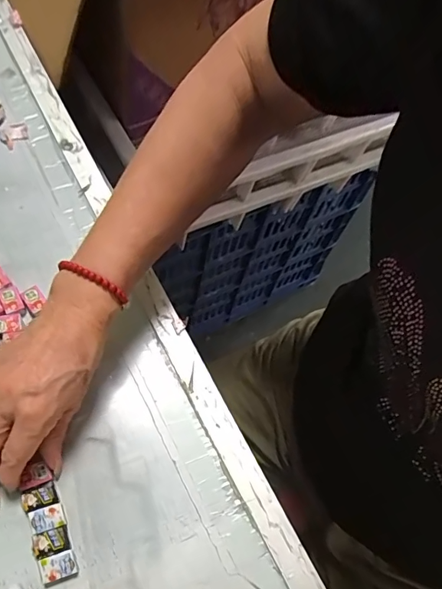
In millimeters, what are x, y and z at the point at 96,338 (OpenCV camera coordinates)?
(-85, 31, 287)

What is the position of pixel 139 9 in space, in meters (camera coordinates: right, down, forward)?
(-0.090, -0.275, 0.516)

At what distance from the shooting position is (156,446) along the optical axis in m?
0.32

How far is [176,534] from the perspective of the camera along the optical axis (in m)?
0.28

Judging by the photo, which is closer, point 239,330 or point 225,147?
point 225,147

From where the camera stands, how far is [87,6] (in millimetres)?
472

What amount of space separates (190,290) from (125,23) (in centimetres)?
49.2

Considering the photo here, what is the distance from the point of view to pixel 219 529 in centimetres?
29.0

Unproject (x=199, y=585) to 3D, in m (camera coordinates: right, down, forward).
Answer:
(-0.012, 0.206, 0.265)

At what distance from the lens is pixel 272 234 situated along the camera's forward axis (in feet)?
3.12

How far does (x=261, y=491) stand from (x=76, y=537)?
0.14 m

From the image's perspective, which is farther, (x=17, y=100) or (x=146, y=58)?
(x=146, y=58)

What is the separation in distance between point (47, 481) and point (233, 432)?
0.488 feet

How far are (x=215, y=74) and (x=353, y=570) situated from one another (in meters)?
0.42

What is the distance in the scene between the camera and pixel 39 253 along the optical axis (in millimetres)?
400

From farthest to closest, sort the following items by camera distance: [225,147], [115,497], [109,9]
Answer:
1. [109,9]
2. [225,147]
3. [115,497]

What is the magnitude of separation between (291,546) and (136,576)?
0.12 meters

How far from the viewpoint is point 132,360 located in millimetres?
351

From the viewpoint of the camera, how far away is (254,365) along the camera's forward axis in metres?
0.48

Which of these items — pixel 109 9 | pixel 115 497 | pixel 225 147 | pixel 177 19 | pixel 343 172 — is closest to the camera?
pixel 115 497

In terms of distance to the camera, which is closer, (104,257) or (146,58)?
(104,257)

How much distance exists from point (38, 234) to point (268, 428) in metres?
0.30

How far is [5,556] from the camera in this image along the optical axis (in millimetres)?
251
